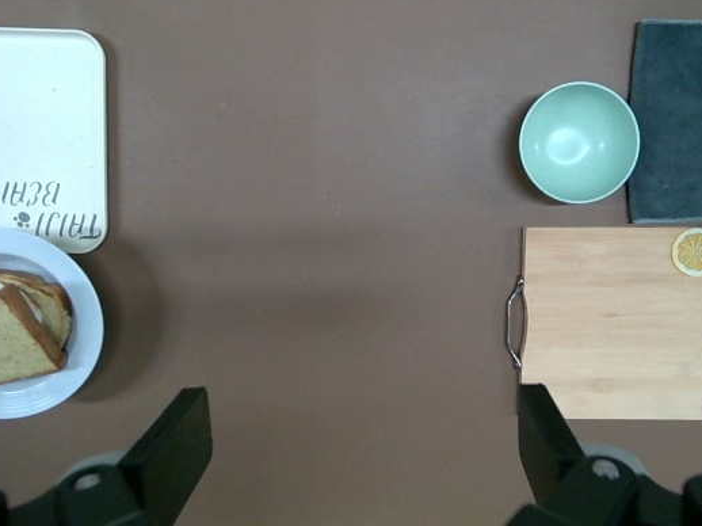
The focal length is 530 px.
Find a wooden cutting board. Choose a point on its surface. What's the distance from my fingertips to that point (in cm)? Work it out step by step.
Where the fingertips would meet: pixel (365, 393), depth: about 16.4 cm
Wooden cutting board: pixel (621, 330), depth: about 62.9 cm
Ahead = object depth - fingertip depth = 62.9 - 16.4 = 46.5 cm
Right of the fingertips: about 27.7 cm
Down from the fingertips: about 9.4 cm
Total distance = sqrt(ahead^2 + right^2 + down^2) = sqrt(46.5^2 + 27.7^2 + 9.4^2) = 54.9 cm
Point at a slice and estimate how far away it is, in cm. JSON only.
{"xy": [10, 346], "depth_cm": 58.2}
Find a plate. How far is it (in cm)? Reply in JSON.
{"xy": [10, 248], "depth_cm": 60.8}
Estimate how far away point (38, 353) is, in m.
0.59
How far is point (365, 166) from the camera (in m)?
0.62
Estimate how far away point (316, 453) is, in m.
0.65
